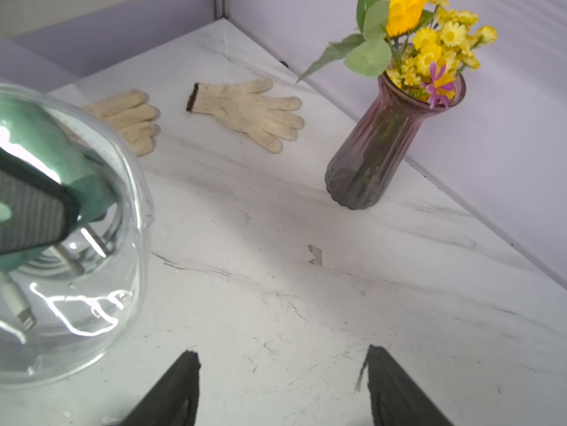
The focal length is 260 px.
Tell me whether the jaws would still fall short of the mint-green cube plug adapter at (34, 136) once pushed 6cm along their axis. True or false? false
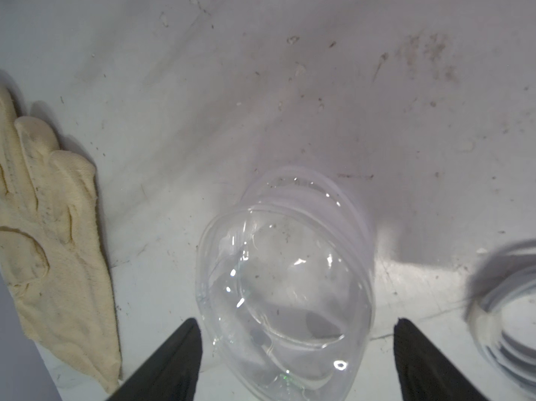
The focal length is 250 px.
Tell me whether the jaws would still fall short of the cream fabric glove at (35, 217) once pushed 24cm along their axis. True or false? false
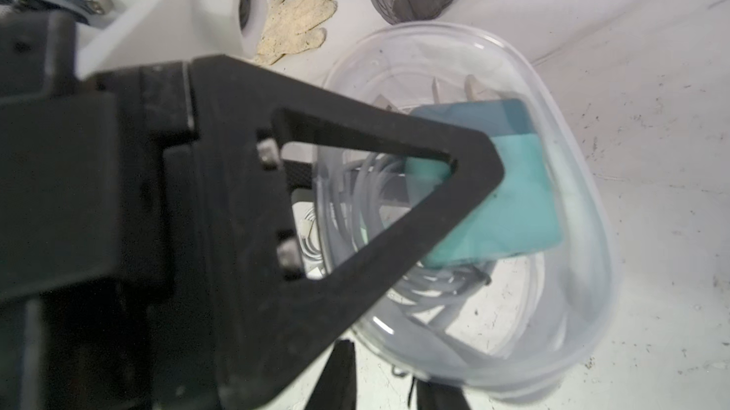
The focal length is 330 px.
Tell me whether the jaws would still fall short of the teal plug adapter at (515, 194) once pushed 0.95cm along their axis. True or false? true
